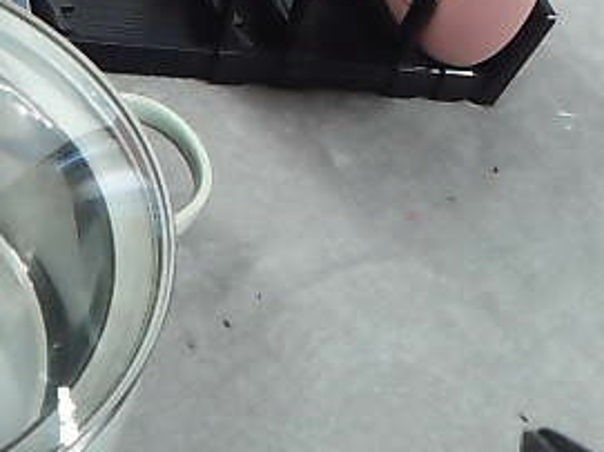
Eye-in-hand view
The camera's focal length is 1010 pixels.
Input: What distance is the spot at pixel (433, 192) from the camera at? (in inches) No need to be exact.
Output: 26 inches
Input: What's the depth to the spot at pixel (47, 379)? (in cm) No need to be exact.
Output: 37 centimeters
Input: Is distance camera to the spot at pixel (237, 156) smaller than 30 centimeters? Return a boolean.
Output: False
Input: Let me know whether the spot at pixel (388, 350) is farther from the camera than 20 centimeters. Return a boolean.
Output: True
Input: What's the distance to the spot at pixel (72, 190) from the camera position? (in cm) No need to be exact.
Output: 39 centimeters
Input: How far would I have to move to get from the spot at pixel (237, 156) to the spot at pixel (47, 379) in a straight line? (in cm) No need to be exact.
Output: 26 centimeters
